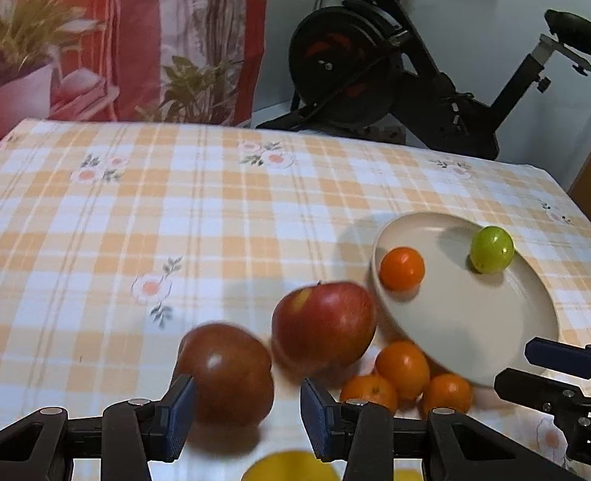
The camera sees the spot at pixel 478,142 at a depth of 118.0 cm.
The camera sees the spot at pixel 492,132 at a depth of 114.0 cm.
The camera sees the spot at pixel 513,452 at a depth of 6.7 cm.
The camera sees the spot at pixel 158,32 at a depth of 66.7 cm.
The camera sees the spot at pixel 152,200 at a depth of 36.3 cm.
